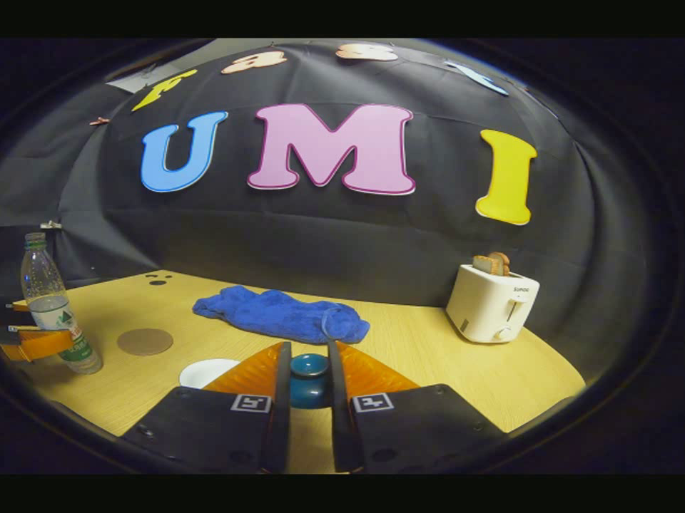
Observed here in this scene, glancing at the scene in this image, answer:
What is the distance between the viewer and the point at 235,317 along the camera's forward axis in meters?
0.329

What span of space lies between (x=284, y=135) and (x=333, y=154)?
0.126 meters

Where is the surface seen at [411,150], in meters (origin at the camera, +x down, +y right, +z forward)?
(-0.271, 0.166, 0.404)

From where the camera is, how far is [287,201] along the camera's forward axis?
1.499 ft

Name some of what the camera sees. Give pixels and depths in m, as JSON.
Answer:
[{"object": "lid", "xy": [308, 377], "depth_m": 0.100}, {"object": "teacup", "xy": [206, 371], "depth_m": 0.167}]

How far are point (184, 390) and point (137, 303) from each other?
466mm

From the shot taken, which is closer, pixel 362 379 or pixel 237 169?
pixel 362 379

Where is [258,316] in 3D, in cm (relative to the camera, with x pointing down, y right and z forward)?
(12.2, -14.9, 35.4)

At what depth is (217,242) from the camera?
19.83 inches

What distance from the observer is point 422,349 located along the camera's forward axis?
0.324 m

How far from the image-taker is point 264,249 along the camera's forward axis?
0.504 meters

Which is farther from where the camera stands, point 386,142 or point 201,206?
point 201,206

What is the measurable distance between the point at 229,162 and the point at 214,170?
0.051 m

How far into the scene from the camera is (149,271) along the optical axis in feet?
1.753

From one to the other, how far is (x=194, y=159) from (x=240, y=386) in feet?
1.996

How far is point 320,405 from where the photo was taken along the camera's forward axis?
0.087 metres

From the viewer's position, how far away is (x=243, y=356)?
24.3cm

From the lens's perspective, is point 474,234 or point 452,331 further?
point 474,234
